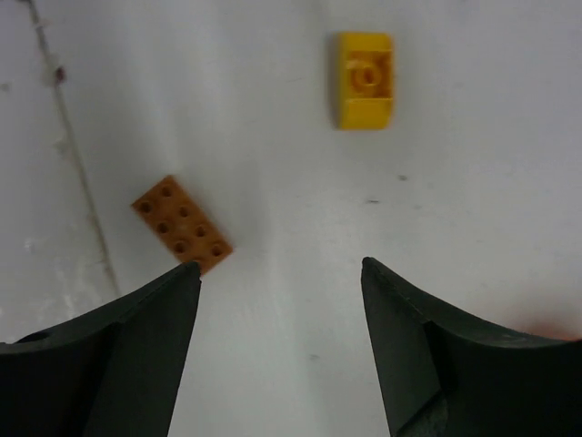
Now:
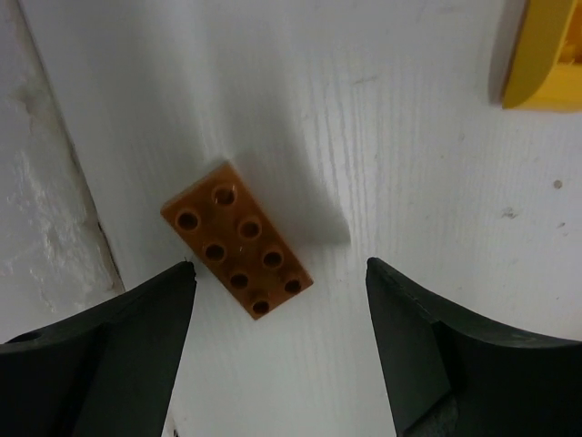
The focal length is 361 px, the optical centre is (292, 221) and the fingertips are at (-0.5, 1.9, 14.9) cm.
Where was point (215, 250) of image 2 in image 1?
[163, 227]
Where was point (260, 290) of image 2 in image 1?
[195, 255]
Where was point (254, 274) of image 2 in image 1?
[190, 243]
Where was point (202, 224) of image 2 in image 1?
[154, 210]
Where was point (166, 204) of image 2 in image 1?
[135, 200]
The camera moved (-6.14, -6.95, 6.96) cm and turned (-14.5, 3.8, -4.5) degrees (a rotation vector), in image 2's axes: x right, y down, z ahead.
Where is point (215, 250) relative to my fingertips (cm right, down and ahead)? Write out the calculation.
In image 1: (163, 227)
Lens distortion: small
With the camera's turn undone = (163, 227) rotated by (14.5, -3.8, 4.5) degrees = (134, 121)
Disparity in y = 121 - 250 = -129 px
Pixels from centre = 121 - 221 = -100 px
Depth = (focal length * move down - pixels from centre * move ahead) / disparity = (361 * (-6.95) - (-100) * 6.96) / (-129) = (-2508.95 - (-696)) / (-129) = -1812.95 / (-129) = 14.1 cm
Right of the camera = (x - centre x) * depth / focal length = (215 - 292) * 14.1 / 361 = -3.0 cm
Down from the camera = (y - centre y) * depth / focal length = (250 - 221) * 14.1 / 361 = 1.1 cm
From the fingertips = (right, down, depth) - fingertips = (-3.0, 1.1, 14.1) - (-0.5, 1.9, 14.9) = (-2.5, -0.8, -0.8) cm
Is that point where the fingertips would close? maybe
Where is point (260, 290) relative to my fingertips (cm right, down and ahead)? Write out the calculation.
In image 1: (195, 255)
Lens distortion: small
With the camera's turn undone = (195, 255) rotated by (14.5, -3.8, 4.5) degrees = (169, 154)
Disparity in y = 154 - 290 = -136 px
Pixels from centre = 154 - 221 = -67 px
Depth = (focal length * move down - pixels from centre * move ahead) / disparity = (361 * (-6.95) - (-67) * 6.96) / (-136) = (-2508.95 - (-466.32)) / (-136) = -2042.63 / (-136) = 15.0 cm
Right of the camera = (x - centre x) * depth / focal length = (260 - 292) * 15.0 / 361 = -1.3 cm
Down from the camera = (y - centre y) * depth / focal length = (290 - 221) * 15.0 / 361 = 2.9 cm
From the fingertips = (right, down, depth) - fingertips = (-1.3, 2.9, 15.0) - (-0.5, 1.9, 14.9) = (-0.8, 1.0, 0.1) cm
Is that point where the fingertips would close? yes
